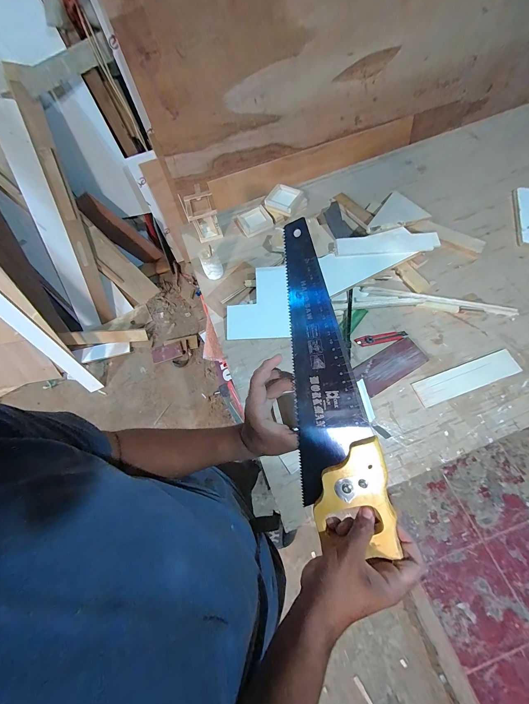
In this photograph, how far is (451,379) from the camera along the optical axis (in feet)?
2.42

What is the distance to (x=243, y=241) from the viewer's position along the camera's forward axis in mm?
1014

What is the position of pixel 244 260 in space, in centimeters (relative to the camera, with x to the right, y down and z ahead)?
(-7.4, -35.0, 100.0)

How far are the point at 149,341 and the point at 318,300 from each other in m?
1.64

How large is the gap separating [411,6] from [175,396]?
7.331 ft

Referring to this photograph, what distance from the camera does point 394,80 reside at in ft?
4.41

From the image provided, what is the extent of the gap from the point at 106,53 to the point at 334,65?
100.8 cm

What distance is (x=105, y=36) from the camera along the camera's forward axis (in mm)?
1070

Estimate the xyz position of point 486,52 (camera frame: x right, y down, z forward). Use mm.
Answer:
(1173, -1582, 1382)

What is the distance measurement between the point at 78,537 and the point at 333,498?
0.25 metres

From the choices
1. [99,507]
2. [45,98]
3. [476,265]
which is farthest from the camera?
[45,98]

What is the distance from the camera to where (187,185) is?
4.729 ft

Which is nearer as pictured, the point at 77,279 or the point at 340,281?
the point at 340,281

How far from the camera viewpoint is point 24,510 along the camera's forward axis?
0.19 meters

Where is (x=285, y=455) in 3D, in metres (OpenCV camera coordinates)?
(0.057, 0.276, 0.703)

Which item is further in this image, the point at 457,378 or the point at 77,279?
the point at 77,279

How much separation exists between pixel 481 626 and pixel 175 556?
1.36 m

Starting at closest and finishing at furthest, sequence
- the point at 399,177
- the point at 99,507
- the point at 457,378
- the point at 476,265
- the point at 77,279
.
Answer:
the point at 99,507, the point at 457,378, the point at 476,265, the point at 399,177, the point at 77,279

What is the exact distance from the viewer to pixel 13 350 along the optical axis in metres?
1.59

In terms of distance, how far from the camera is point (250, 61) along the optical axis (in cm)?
113.4

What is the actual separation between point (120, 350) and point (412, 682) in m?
2.10

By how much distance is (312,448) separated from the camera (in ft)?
1.08

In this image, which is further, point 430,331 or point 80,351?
point 80,351
